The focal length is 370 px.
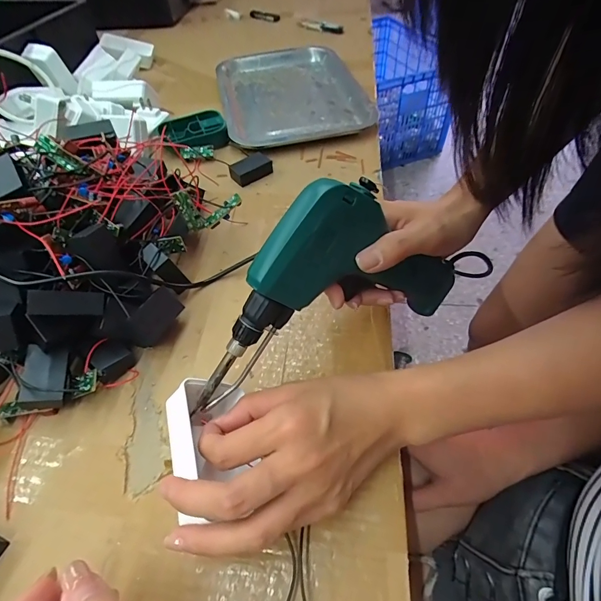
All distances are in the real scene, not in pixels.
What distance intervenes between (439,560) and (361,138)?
0.509 meters

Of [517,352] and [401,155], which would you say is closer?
[517,352]

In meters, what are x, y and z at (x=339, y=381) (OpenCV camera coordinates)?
(0.025, 0.052, 0.240)

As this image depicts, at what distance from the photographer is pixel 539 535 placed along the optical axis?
31.4 centimetres

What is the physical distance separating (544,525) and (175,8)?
1.142m

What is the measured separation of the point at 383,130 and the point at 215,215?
164.0 centimetres

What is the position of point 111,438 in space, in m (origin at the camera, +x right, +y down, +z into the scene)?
(-0.143, 0.105, 0.279)

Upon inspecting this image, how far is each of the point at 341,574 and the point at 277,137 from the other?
0.506 meters

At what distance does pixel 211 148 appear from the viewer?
50.1cm

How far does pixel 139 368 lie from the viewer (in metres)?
0.315

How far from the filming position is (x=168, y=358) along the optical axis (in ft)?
1.047

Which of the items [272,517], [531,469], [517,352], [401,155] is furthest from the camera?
[401,155]

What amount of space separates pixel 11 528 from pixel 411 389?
28.2 cm

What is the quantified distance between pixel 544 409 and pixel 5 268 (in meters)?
0.388

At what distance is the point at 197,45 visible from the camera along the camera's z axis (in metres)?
0.909

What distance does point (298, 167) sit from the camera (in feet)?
1.610

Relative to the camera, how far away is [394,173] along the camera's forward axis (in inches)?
71.41

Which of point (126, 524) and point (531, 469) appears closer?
point (126, 524)

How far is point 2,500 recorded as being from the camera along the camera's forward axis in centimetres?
25.6

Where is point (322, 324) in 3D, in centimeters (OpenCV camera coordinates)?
(1.9, 2.2, 33.2)

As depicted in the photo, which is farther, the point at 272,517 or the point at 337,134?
the point at 337,134

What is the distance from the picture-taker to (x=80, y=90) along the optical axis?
590mm

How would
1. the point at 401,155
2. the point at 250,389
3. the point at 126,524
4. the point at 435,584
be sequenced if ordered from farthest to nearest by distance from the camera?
the point at 401,155, the point at 435,584, the point at 250,389, the point at 126,524
